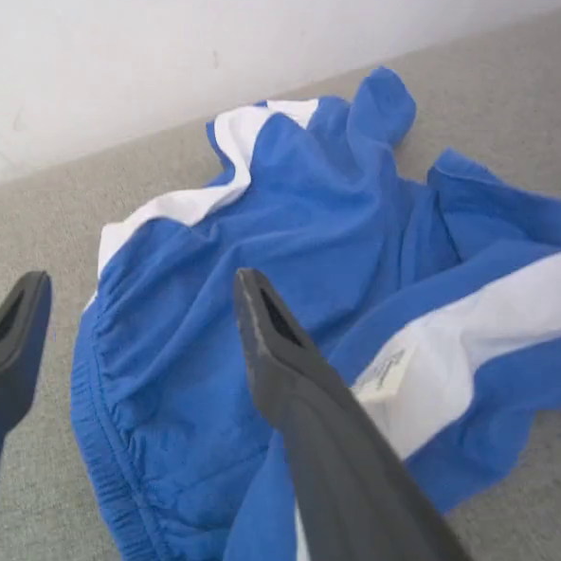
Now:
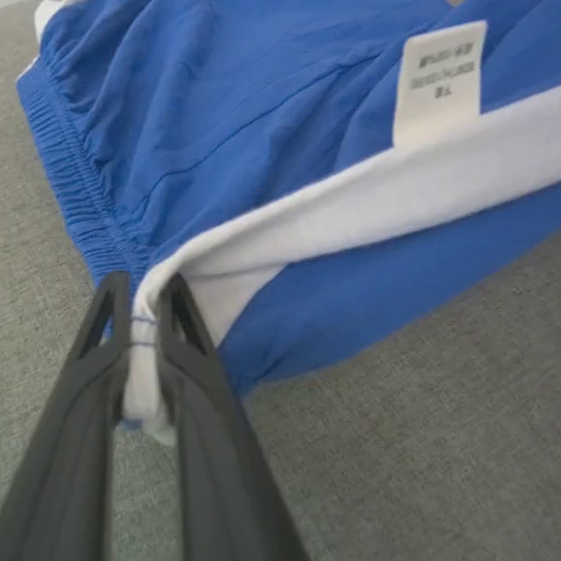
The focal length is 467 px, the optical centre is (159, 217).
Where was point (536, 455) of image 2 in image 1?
out of view
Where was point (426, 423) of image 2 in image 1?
out of view
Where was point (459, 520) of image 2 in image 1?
out of view
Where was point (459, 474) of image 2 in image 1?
out of view
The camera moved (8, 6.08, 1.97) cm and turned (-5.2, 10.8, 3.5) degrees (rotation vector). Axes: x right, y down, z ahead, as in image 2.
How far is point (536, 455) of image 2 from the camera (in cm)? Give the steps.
In image 1: out of view, so can't triangulate
Estimated depth ≈ 14.2 cm
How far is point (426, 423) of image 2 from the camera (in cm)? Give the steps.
In image 1: out of view, so can't triangulate
Estimated depth ≈ 14.8 cm
